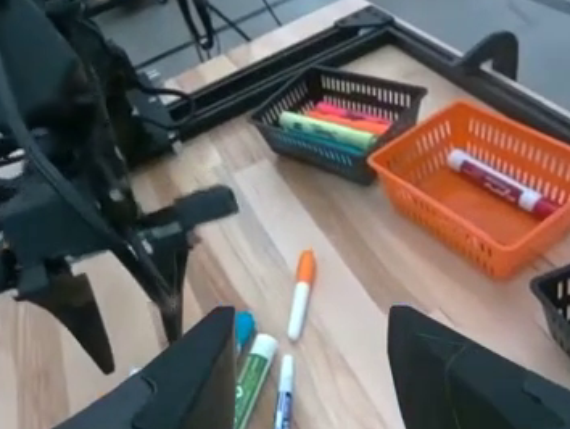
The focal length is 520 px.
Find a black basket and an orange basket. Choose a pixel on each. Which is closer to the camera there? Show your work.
Black basket: pixel (384, 99), depth ≈ 54.3 cm
Orange basket: pixel (451, 221), depth ≈ 39.3 cm
Compare the depths: 39.3 < 54.3
Closer: orange basket
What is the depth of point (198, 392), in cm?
6.9
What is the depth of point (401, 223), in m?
0.467
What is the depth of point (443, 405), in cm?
8.0
